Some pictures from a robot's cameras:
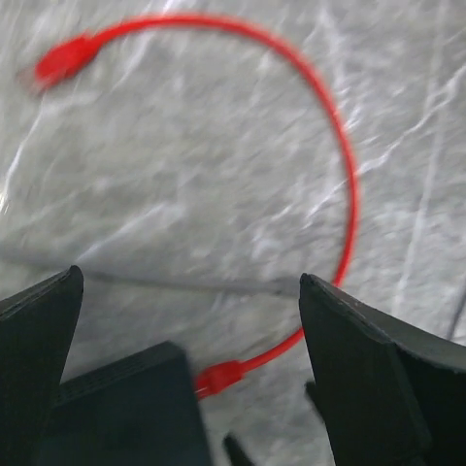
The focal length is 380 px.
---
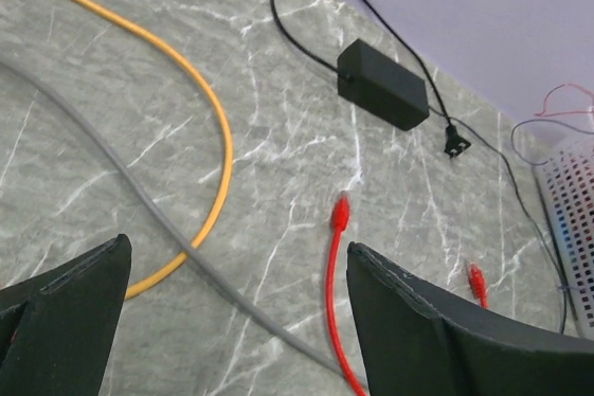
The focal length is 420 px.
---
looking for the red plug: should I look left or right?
right

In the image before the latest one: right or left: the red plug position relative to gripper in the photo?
left

